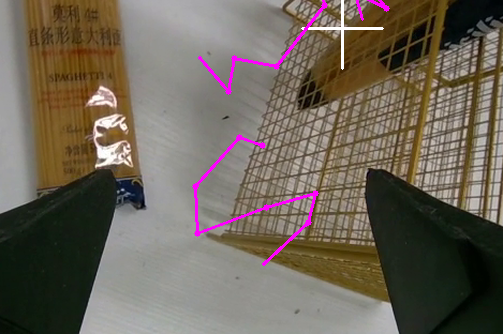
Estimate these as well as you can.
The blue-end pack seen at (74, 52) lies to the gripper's left.
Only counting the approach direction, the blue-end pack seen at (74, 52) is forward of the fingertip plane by 16.8 centimeters.
